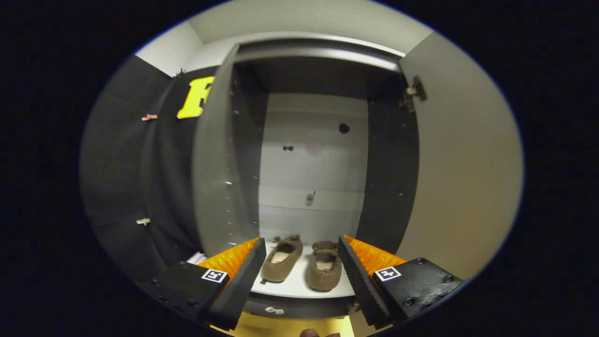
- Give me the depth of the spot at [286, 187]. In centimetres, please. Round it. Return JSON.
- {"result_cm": 43}
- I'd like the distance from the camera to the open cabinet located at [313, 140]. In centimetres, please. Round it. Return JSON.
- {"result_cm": 43}
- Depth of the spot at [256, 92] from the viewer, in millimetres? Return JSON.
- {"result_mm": 330}
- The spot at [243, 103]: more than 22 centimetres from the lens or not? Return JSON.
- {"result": true}
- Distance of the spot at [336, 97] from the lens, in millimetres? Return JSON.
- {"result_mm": 420}
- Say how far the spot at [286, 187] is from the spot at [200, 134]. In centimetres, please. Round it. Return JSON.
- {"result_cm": 29}
